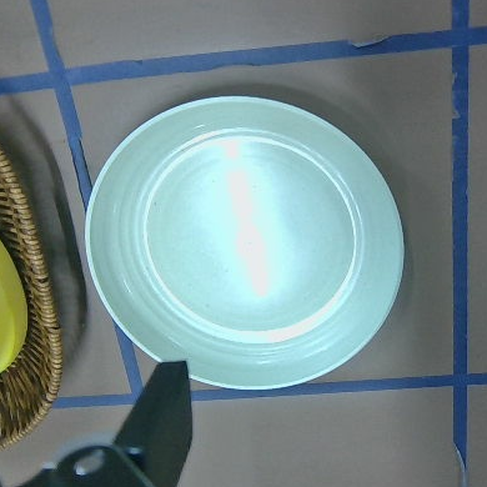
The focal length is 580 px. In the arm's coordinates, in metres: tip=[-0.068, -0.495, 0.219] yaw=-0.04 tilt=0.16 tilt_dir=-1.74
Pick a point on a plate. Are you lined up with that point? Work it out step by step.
Plate: at (244, 239)
Spot straight below the gripper: (354, 175)
Offset right in the image ≈ -0.071 m
Offset up in the image ≈ -0.045 m
Image right, in the arm's axes = (cos(yaw), sin(yaw)) = (cos(-0.04), sin(-0.04)) = (0.999, -0.040)
Image up, in the arm's axes = (-sin(yaw), cos(yaw)) = (0.040, 0.999)
Move = offset right × image right + offset up × image up = -0.071 × (0.999, -0.040) + (-0.045) × (0.040, 0.999) = (-0.073, -0.042) m
Target = tip + move = (-0.068, -0.495) + (-0.073, -0.042) = (-0.141, -0.537) m
Length of the move = √((-0.073)² + (-0.042)²) = 0.084 m
Lined up (within 0.02 m)? 0.084 ≥ 0.02, so no
